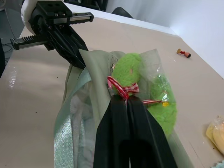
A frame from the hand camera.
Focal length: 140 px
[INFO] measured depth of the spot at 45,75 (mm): 310
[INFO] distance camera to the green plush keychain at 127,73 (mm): 106
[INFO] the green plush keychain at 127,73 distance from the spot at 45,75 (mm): 260
